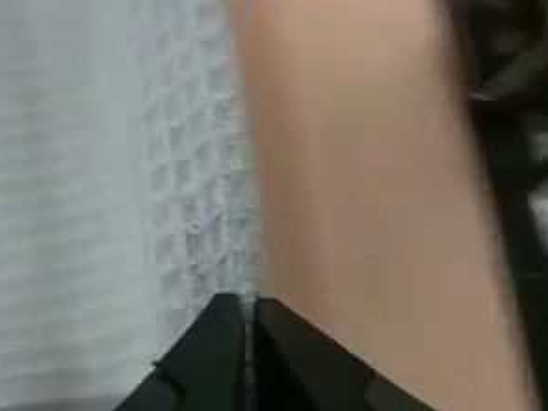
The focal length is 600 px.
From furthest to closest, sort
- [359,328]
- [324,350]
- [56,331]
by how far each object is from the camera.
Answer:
[359,328] → [56,331] → [324,350]

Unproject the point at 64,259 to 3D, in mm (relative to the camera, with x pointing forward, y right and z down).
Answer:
(174, -63, 16)

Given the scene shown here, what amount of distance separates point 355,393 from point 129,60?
0.482 ft

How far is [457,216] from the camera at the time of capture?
0.217m

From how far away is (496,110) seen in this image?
21.8 centimetres

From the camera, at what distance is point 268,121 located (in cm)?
21.3

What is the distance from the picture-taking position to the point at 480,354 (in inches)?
7.90

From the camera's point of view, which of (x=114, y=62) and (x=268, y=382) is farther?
(x=114, y=62)

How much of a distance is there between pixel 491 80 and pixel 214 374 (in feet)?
0.565

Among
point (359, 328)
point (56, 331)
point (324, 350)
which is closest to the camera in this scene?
point (324, 350)

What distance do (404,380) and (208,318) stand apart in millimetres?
117

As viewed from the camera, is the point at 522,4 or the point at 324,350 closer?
the point at 324,350

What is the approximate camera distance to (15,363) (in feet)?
0.527

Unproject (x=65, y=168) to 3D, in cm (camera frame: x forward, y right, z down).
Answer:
(18.4, -6.6, -1.2)

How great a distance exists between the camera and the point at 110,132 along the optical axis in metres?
0.185

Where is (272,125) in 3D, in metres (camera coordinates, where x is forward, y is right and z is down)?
(0.213, -0.001, -0.028)

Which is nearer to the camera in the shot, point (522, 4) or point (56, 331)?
point (56, 331)

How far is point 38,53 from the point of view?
195 mm

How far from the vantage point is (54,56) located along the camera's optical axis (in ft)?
0.642

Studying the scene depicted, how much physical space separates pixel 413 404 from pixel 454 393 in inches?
5.36

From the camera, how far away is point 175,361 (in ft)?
0.249

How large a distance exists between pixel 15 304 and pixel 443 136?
0.516 ft

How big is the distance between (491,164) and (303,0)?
9.2 cm
